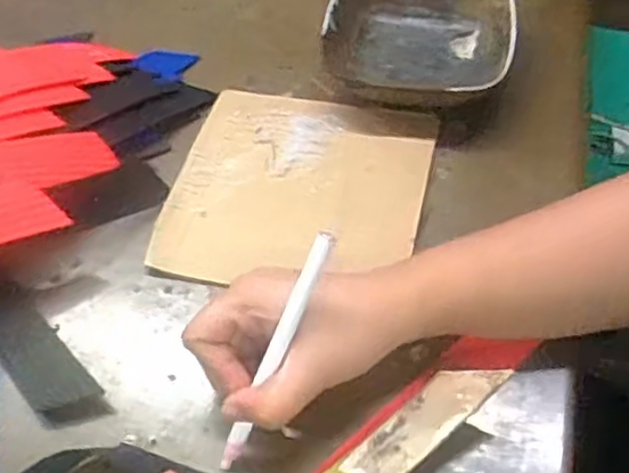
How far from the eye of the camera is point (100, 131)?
0.484 m

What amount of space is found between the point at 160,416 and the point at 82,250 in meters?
0.124

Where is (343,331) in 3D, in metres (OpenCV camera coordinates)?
(0.014, 0.046, 0.357)

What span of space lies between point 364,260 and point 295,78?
171 millimetres

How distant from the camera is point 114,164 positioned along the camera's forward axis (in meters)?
0.473

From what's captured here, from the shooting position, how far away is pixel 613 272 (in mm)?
367

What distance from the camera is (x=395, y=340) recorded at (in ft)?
1.196

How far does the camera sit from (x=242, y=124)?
50.6 centimetres

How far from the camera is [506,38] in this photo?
1.650 feet

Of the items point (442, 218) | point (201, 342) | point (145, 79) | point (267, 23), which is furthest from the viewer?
point (267, 23)

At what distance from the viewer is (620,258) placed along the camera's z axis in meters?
0.365

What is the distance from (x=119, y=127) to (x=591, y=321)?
0.319 m

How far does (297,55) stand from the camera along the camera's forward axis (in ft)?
1.831

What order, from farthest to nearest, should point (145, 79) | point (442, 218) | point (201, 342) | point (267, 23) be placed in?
point (267, 23), point (145, 79), point (442, 218), point (201, 342)

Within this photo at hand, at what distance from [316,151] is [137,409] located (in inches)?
7.93

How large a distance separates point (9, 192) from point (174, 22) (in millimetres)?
234

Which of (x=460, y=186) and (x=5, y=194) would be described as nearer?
(x=5, y=194)

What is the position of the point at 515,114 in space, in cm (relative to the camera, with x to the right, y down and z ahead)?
(14.1, -8.5, 51.0)

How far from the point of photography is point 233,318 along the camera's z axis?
35.4cm

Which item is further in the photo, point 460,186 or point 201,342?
point 460,186

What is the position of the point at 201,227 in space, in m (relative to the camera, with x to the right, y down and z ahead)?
(-0.072, -0.006, 0.465)

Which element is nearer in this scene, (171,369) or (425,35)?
(171,369)

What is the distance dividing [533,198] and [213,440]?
0.246m
